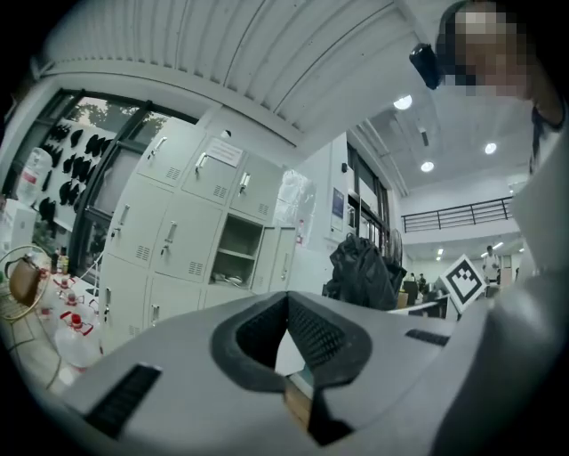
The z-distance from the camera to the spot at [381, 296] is 0.182 m.
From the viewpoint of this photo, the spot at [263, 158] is 0.921 m away.
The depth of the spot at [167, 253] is 0.541 m.
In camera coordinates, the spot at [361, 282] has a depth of 0.204 m.
